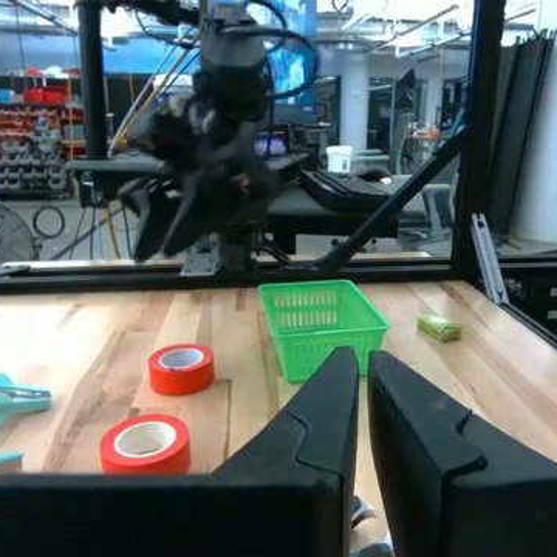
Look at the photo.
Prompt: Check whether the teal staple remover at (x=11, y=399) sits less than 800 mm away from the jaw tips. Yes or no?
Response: yes

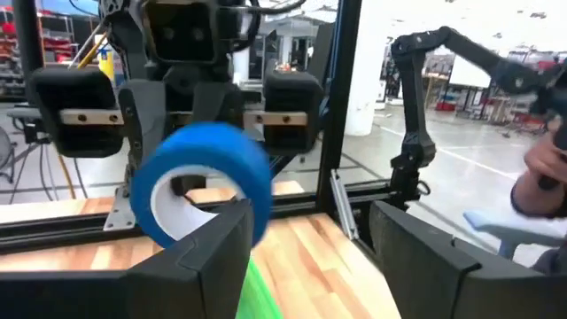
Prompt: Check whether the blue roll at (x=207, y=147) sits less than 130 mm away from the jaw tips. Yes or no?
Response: yes

